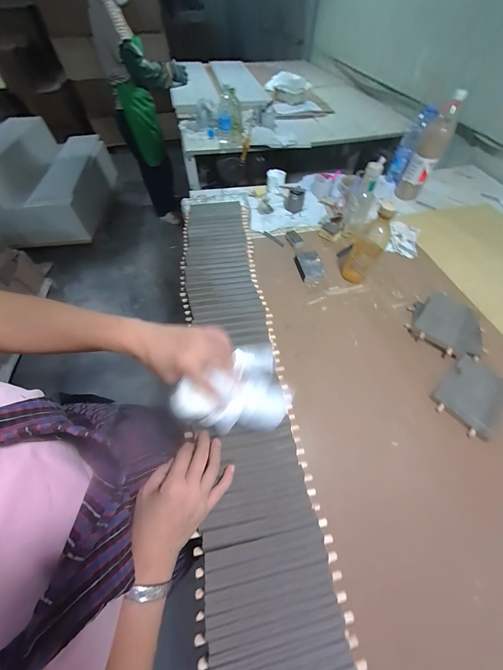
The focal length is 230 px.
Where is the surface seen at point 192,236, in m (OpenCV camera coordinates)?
(-0.164, -0.273, 0.624)

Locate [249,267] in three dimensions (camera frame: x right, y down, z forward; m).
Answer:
(-0.004, -0.168, 0.563)

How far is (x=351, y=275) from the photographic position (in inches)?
26.01

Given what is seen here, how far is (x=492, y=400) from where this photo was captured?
0.475 metres

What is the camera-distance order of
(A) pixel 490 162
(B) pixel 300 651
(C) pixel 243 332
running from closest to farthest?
(B) pixel 300 651, (C) pixel 243 332, (A) pixel 490 162

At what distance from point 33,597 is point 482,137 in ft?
6.037

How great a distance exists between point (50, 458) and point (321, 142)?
1692mm

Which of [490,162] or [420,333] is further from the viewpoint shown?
[490,162]

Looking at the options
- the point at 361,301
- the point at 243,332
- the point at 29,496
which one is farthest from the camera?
the point at 361,301

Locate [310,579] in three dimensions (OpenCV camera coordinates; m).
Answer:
(0.070, 0.295, 0.272)

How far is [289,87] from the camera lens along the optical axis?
5.425ft

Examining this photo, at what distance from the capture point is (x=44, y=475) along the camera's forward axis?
0.621 feet

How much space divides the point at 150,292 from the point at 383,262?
1.778 metres

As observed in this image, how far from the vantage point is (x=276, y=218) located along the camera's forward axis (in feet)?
2.874

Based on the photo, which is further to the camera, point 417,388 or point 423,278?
point 423,278

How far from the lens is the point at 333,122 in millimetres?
1375

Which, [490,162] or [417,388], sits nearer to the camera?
[417,388]

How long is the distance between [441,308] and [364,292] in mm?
186

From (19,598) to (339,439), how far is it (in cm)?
52.3

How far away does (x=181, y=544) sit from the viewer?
275 mm

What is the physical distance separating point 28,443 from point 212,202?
747 mm

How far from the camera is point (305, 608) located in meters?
0.263

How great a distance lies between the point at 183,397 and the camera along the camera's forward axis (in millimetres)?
296
